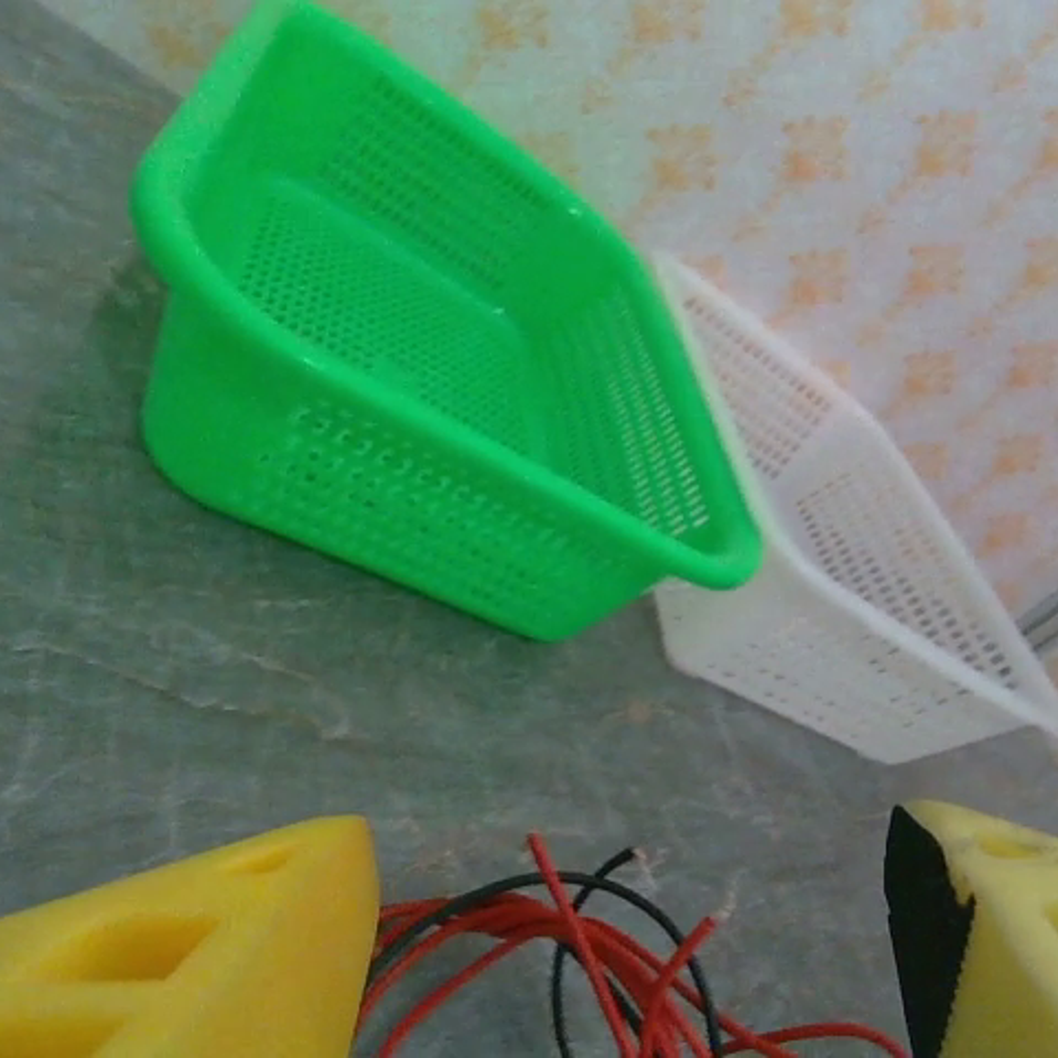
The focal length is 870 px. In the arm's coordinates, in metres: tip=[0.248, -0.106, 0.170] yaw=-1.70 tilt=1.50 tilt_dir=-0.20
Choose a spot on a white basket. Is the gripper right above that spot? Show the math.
White basket: at (871, 633)
Going straight down, the gripper lands: below the picture
Error right in the picture ~ 0.185 m
Error up in the picture ~ 0.245 m
Picture right, in the arm's axes = (cos(yaw), sin(yaw)) = (cos(-1.70), sin(-1.70)) = (-0.129, -0.992)
Picture up, in the arm's axes = (-sin(yaw), cos(yaw)) = (0.992, -0.129)
Move = error right * picture right + error up * picture up = 0.185 * (-0.129, -0.992) + 0.245 * (0.992, -0.129) = (0.219, -0.215) m
Target = tip + move = (0.248, -0.106) + (0.219, -0.215) = (0.467, -0.321) m
Distance to move = sqrt(0.219**2 + (-0.215)**2) = 0.307 m
Lined up (within 0.02 m)? 0.307 >= 0.02, so no
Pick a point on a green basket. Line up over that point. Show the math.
Green basket: at (426, 373)
Going straight down, the gripper lands: below the picture
Error right in the picture ~ -0.026 m
Error up in the picture ~ 0.388 m
Picture right, in the arm's axes = (cos(yaw), sin(yaw)) = (cos(-1.70), sin(-1.70)) = (-0.129, -0.992)
Picture up, in the arm's axes = (-sin(yaw), cos(yaw)) = (0.992, -0.129)
Move = error right * picture right + error up * picture up = -0.026 * (-0.129, -0.992) + 0.388 * (0.992, -0.129) = (0.388, -0.024) m
Target = tip + move = (0.248, -0.106) + (0.388, -0.024) = (0.636, -0.130) m
Distance to move = sqrt(0.388**2 + (-0.024)**2) = 0.389 m
Lined up before moving (within 0.02 m)? 0.389 >= 0.02, so no
